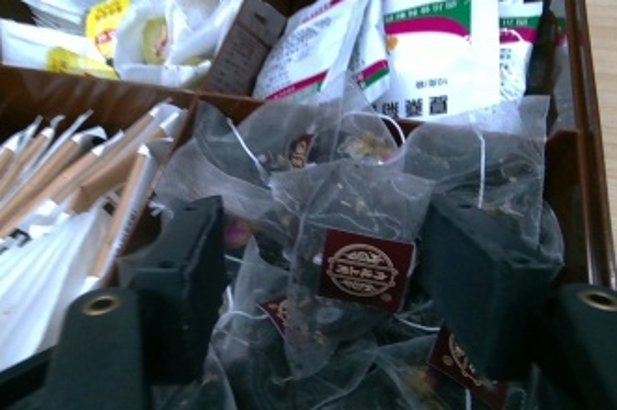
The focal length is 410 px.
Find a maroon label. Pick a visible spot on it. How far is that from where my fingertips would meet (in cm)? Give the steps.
Where the fingertips would meet: pixel (320, 219), depth ≈ 11.2 cm
Maroon label: pixel (366, 263), depth ≈ 9.6 cm
Ahead = object depth - fingertip depth = 9.6 - 11.2 = -1.6 cm
Right of the fingertips ≈ 1.0 cm
Down from the fingertips ≈ 1.0 cm
Total distance = √(ahead² + right² + down²) = √((-1.6)² + 1.0² + 1.0²) = 2.1 cm
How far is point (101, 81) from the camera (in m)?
0.159
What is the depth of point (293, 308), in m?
0.106
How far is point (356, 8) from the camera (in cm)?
16.7
